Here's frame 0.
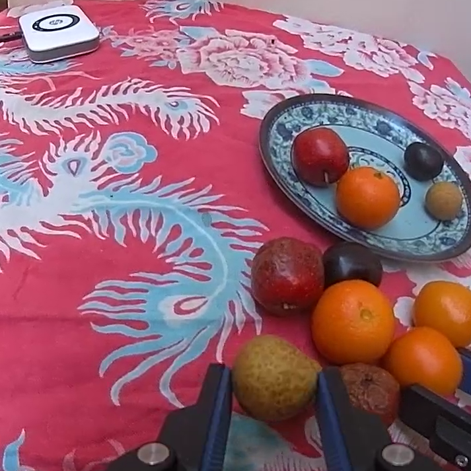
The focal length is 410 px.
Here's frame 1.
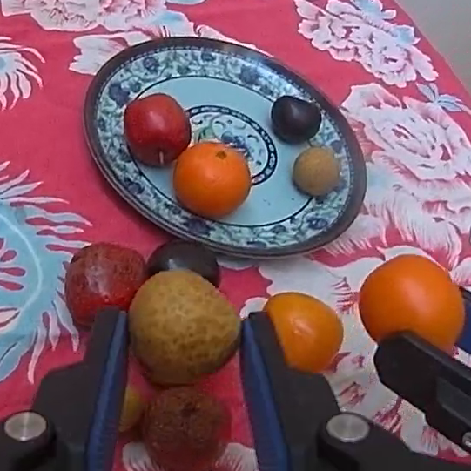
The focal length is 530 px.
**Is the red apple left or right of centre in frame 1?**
left

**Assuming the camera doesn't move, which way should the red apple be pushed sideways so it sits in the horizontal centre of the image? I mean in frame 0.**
left

